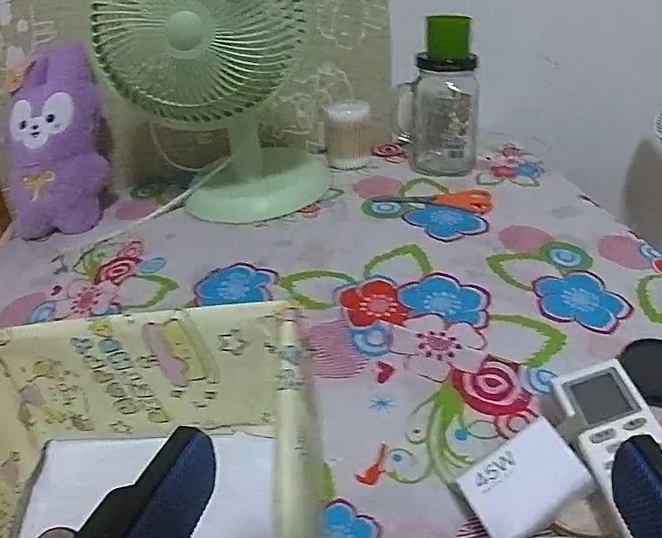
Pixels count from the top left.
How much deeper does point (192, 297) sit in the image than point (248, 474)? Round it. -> about 17 cm
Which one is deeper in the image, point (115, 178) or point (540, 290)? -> point (115, 178)
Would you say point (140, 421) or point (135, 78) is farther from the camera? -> point (135, 78)
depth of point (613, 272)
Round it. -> about 43 cm
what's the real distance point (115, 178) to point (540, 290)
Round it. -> about 55 cm
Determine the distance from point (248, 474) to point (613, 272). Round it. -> about 36 cm
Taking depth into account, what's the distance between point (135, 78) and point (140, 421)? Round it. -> about 32 cm
